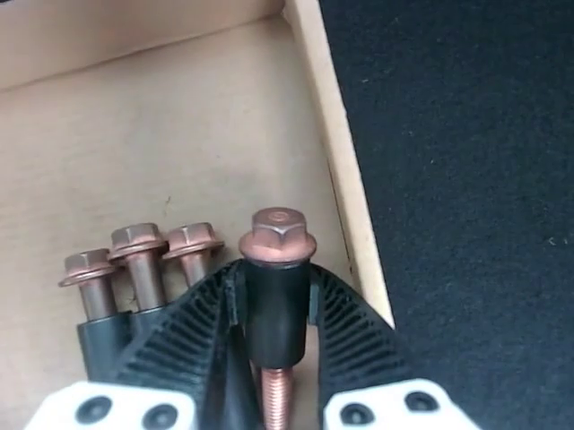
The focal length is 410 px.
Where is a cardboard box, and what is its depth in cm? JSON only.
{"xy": [213, 125], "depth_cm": 15.8}
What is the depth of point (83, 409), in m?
0.07
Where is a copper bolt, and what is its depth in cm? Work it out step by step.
Position in the image: (138, 244)
Edge pixels: (138, 224), (138, 307)
Size in the image = 307 - 224 = 83 px
Physical size ≈ 3.0 cm
Distance from the camera = focal length · physical size / size in the image = 410 · 3.0 / 83 = 14.8 cm
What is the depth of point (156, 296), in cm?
14.5
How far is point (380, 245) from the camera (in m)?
0.14
